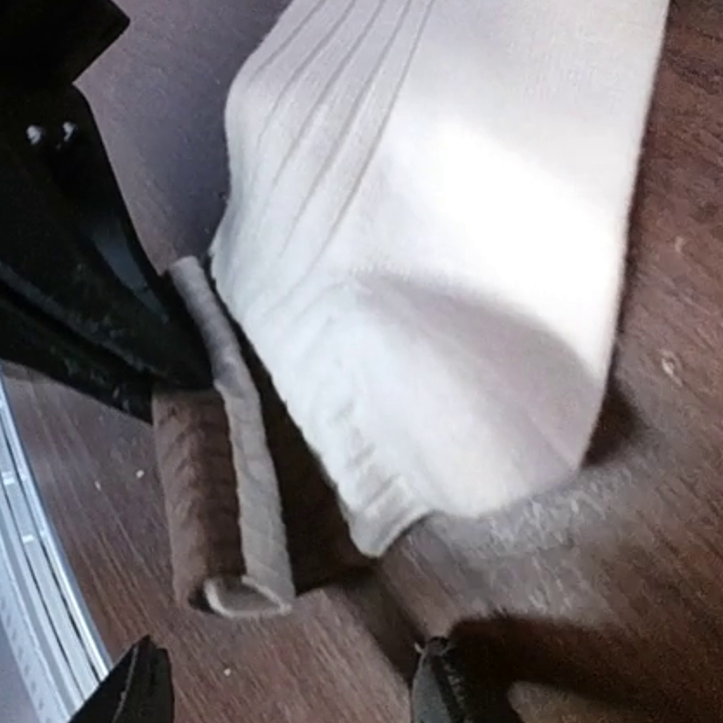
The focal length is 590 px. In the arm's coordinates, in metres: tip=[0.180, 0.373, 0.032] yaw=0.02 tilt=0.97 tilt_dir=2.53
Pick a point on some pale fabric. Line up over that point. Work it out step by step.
Pale fabric: at (435, 120)
Spot straight below the gripper: (368, 637)
Error right in the image ≈ 0.024 m
Error up in the image ≈ 0.094 m
Image right, in the arm's axes = (cos(yaw), sin(yaw)) = (cos(0.02), sin(0.02)) = (1.000, 0.020)
Image up, in the arm's axes = (-sin(yaw), cos(yaw)) = (-0.020, 1.000)
Move = error right · image right + error up · image up = 0.024 · (1.000, 0.020) + 0.094 · (-0.020, 1.000) = (0.022, 0.094) m
New position = tip + move = (0.180, 0.373) + (0.022, 0.094) = (0.202, 0.467) m
Length of the move = √(0.022² + 0.094²) = 0.097 m
Already lined up (within 0.02 m)? 0.097 ≥ 0.02, so no
